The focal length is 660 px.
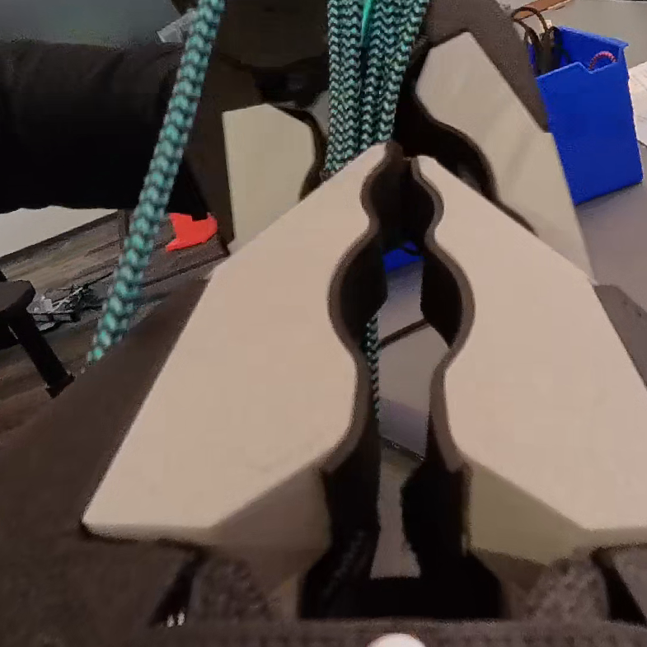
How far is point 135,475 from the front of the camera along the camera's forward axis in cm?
7.4

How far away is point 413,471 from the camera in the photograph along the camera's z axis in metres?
0.303

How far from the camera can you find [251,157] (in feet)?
0.617

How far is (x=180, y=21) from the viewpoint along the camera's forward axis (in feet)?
9.842

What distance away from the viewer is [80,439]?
0.257 feet

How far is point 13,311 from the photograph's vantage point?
623 mm

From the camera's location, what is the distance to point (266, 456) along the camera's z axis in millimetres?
75

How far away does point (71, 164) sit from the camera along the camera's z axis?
0.387m
